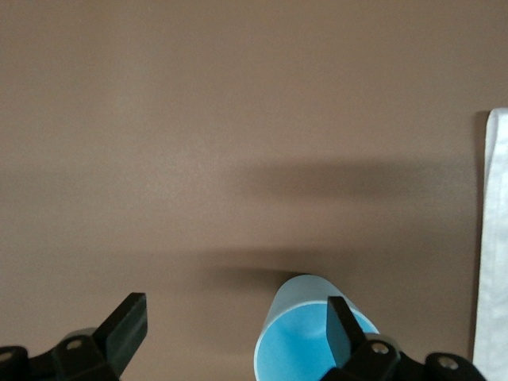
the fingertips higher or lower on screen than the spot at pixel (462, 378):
higher
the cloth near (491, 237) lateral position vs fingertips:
7.8 in right
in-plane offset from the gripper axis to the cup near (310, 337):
2.2 in right; 2.6 in down
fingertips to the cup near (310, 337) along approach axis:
3.4 in
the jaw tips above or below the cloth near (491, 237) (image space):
below
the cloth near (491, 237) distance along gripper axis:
3.2 in
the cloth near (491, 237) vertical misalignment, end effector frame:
0.8 in up
